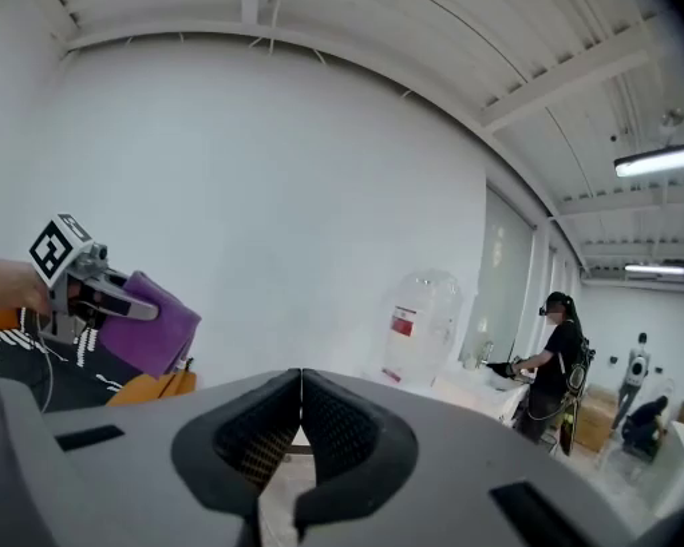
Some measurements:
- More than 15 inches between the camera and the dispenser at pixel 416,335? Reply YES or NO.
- YES.
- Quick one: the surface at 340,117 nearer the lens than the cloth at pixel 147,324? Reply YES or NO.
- NO.
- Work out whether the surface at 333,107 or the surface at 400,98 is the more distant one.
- The surface at 400,98.
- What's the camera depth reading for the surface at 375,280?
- 47.1 inches.
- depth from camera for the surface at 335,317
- 43.9 inches.
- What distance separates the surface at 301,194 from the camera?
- 40.3 inches.
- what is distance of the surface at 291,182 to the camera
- 39.4 inches.
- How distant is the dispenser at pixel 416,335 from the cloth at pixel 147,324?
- 30.9 inches.
